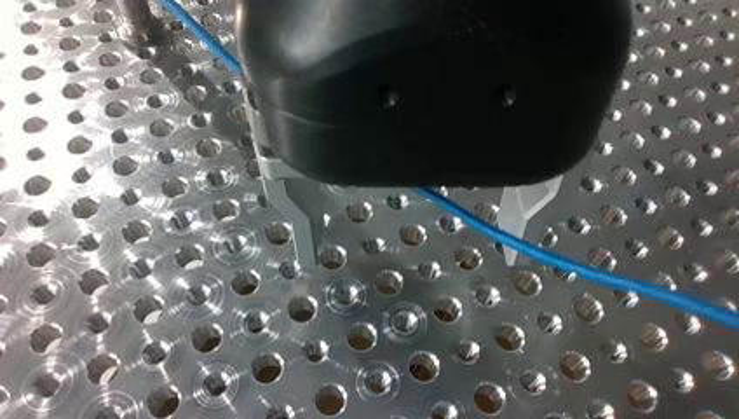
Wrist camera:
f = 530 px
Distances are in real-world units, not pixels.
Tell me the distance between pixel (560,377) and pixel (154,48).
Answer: 19.7 cm
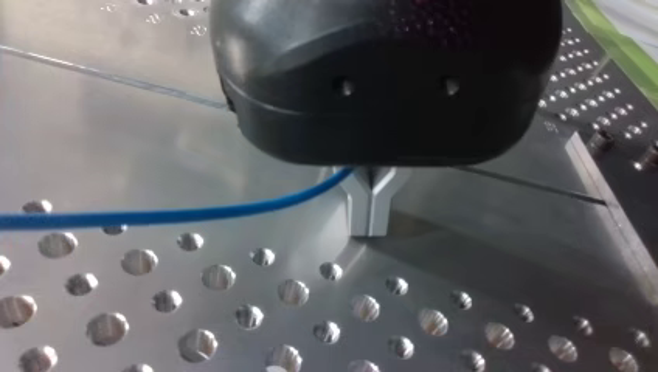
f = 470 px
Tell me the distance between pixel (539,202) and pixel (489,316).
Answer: 7.2 cm
